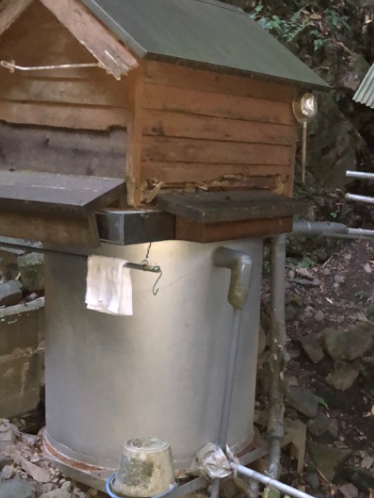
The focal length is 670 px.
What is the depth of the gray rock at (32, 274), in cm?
609.0
